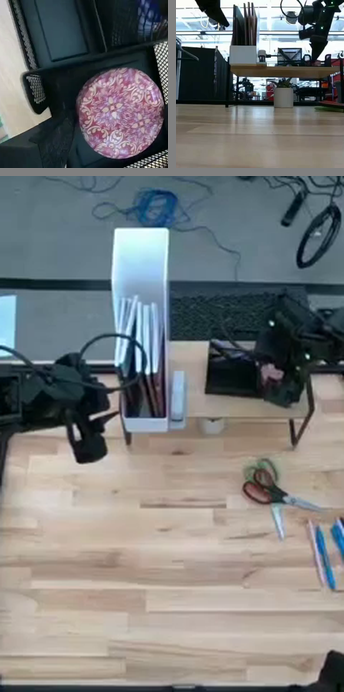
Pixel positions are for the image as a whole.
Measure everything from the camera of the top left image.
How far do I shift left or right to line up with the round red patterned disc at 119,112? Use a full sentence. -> The side offset from the fingertips to the round red patterned disc at 119,112 works out to 2 mm to the left.
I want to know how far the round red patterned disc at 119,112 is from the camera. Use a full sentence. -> The range from the camera to the round red patterned disc at 119,112 is 97 mm.
